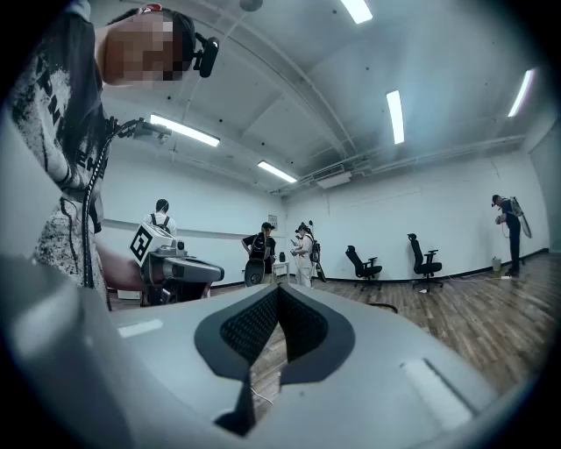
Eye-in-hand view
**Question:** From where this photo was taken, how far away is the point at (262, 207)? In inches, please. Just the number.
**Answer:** 175

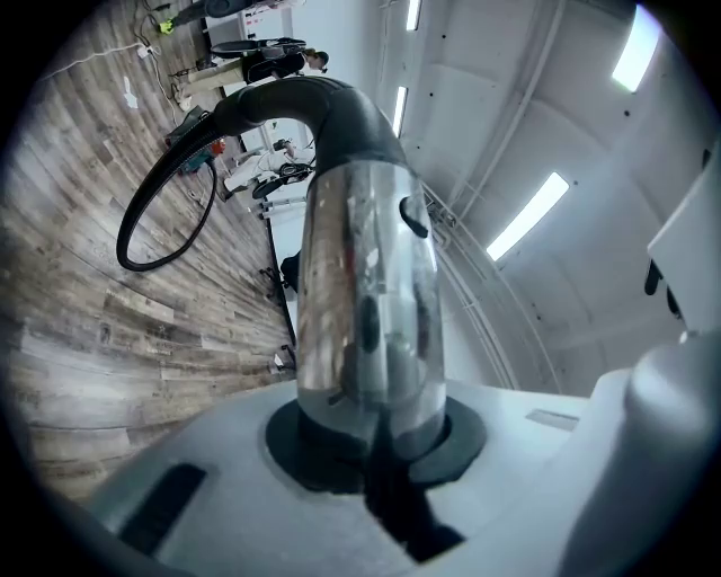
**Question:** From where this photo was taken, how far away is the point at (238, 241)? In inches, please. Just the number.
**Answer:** 74

